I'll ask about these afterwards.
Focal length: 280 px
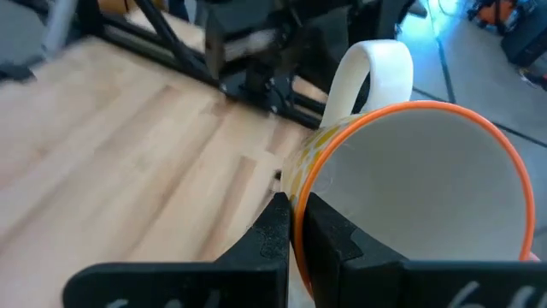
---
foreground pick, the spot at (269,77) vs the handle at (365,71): The handle at (365,71)
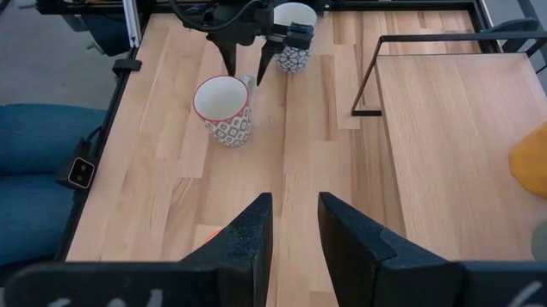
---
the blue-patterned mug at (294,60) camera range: 1.7 feet
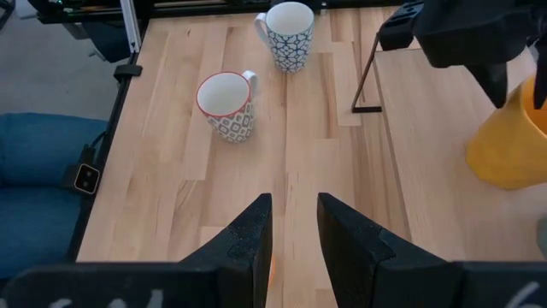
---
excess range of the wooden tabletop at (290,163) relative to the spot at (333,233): 1.3 feet
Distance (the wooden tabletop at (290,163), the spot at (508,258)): 1.0 feet
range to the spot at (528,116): 0.7 feet
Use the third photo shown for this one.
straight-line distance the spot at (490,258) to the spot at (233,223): 1.0 feet
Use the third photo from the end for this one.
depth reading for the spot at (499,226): 0.4 feet
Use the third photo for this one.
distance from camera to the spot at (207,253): 0.2 feet
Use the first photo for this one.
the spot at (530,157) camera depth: 6.4 feet
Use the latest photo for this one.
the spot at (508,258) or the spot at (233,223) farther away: The spot at (508,258)
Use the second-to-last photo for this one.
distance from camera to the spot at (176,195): 1.5 feet
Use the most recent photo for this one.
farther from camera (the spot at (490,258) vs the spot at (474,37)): The spot at (490,258)
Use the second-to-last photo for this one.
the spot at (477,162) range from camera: 1.0 feet
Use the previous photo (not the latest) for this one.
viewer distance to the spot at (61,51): 5.8 feet
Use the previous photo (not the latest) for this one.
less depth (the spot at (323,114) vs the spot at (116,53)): The spot at (323,114)
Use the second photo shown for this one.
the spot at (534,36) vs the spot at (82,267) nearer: The spot at (82,267)
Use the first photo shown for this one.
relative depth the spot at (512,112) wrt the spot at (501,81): -1.2 feet
